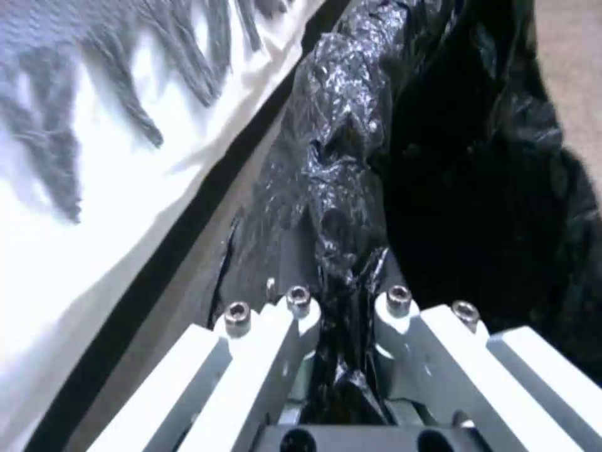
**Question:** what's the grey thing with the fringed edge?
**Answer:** a fringed blanket or throw

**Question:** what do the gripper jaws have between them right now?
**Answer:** The jaws have a bunched-up edge of a shiny black plastic bag between them.

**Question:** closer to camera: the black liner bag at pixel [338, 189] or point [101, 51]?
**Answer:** the black liner bag at pixel [338, 189]

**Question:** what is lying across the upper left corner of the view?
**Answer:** It's a grey fringed cloth lying on a white sheet or cover.

